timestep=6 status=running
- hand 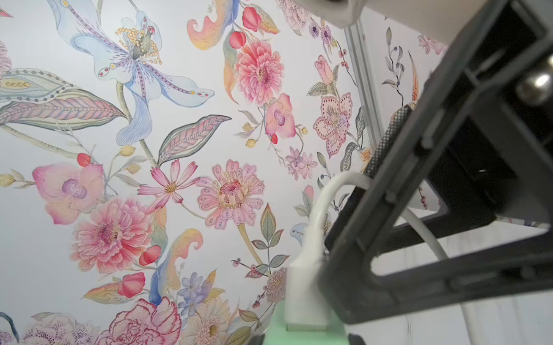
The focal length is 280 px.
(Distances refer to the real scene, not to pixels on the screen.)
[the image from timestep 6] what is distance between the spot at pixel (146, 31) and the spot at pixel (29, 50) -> 15.7 cm
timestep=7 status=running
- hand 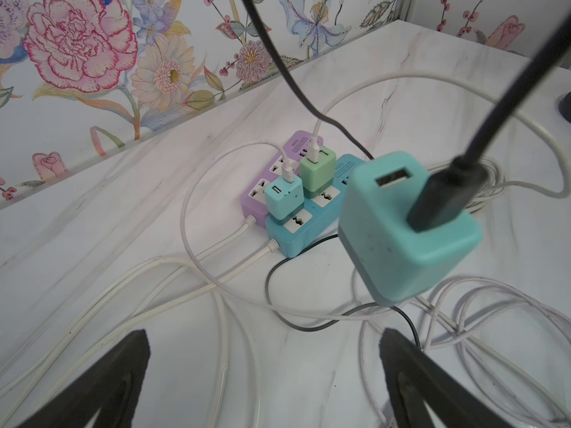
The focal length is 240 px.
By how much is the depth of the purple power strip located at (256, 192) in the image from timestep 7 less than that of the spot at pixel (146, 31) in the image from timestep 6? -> 20.4 cm
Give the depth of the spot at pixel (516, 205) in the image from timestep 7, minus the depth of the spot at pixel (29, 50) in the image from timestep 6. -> -12.3 cm
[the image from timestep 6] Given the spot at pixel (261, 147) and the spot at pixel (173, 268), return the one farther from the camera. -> The spot at pixel (261, 147)
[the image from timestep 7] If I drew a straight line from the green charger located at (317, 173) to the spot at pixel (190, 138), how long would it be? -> 28.3 cm
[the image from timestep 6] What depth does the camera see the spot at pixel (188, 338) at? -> 57.1 cm
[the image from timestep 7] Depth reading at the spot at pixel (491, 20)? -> 57.0 cm
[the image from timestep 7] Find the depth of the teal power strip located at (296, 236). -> 27.2 cm
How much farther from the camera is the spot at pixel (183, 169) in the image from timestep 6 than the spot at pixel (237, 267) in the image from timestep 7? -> 28.0 cm
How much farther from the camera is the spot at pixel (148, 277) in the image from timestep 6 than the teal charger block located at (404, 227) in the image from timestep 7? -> 43.2 cm
